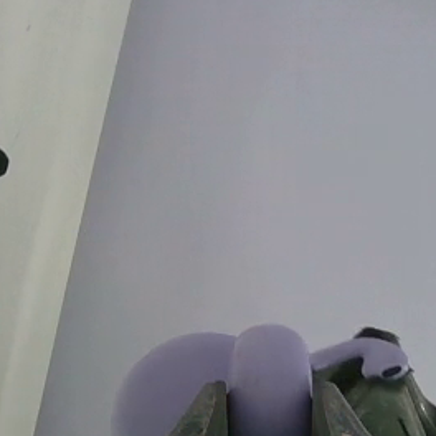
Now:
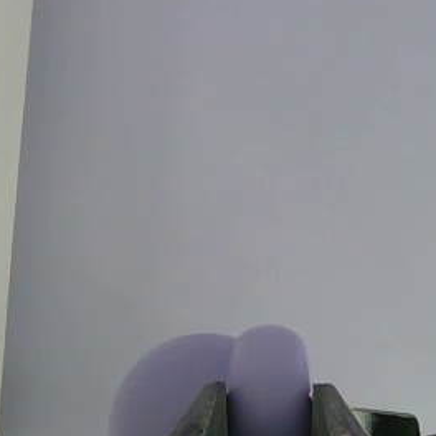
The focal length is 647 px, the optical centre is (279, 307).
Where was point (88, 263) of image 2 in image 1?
[134, 299]
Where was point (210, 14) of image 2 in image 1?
[277, 78]
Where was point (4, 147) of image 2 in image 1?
[78, 182]
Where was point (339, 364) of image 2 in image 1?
hidden
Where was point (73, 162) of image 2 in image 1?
[133, 202]
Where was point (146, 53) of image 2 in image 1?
[213, 108]
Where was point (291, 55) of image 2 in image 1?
[349, 123]
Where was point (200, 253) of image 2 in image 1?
[242, 300]
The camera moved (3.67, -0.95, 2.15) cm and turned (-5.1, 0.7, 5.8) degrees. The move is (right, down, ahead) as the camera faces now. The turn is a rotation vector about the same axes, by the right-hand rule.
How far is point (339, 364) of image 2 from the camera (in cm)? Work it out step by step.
Same point in image 1: hidden, so can't triangulate
Depth ~ 87.1 cm
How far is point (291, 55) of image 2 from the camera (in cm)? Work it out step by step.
Same point in image 1: (349, 123)
Lens distortion: small
Corrected for the turn = (349, 123) rotated by (5.1, -0.7, -5.8) degrees = (321, 53)
Parallax in x = 321 - 291 = 30 px
Pixels from centre = 321 - 279 = 42 px
Depth = (focal length * move right - pixels from centre * move ahead) / parallax = (647 * 3.67 - 42 * 2.15) / 30 = (2374.49 - 90.3) / 30 = 2284.19 / 30 = 76.1 cm
